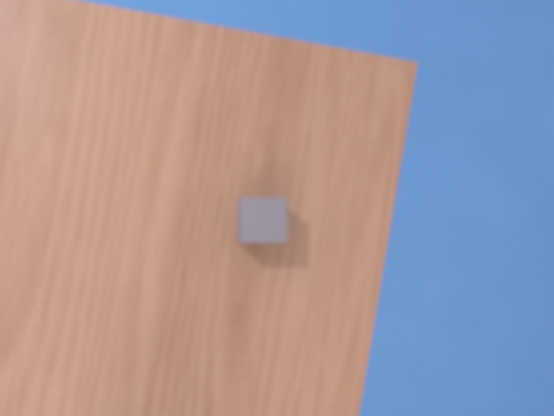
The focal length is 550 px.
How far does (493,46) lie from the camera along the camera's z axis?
1.754 feet

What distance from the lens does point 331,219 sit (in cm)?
49.6

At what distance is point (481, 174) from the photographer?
525 millimetres

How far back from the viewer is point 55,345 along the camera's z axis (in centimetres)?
44.3

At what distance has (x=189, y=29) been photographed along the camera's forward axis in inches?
18.99

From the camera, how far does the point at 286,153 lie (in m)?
0.492

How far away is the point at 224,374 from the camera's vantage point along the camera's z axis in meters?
0.470
